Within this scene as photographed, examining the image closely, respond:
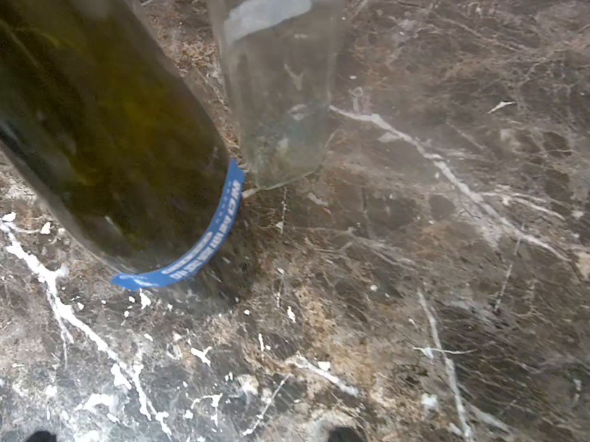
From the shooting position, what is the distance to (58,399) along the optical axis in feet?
0.867

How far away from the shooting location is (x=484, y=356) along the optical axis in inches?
11.20

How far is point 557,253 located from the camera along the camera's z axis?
30.5cm

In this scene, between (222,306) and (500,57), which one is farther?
(500,57)

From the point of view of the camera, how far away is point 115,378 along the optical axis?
0.887ft

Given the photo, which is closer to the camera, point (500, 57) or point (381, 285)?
point (381, 285)

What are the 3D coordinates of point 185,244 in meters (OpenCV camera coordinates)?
(-0.041, 0.008, 0.149)

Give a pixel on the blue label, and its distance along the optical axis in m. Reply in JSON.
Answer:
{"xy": [194, 251], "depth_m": 0.154}

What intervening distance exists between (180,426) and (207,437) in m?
0.019

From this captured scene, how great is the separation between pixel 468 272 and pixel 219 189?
201mm

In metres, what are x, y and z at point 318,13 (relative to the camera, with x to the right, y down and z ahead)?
(0.008, -0.080, 0.176)

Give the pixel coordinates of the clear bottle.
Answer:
(273, 13)

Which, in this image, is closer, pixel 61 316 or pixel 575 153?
pixel 61 316

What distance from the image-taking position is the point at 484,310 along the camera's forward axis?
29.3 centimetres

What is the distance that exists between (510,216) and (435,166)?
0.053 metres

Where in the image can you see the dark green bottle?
[39,63]

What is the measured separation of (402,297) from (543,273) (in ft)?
0.274

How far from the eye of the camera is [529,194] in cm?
31.6

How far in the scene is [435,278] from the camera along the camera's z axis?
0.298m

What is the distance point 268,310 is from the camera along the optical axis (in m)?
0.288
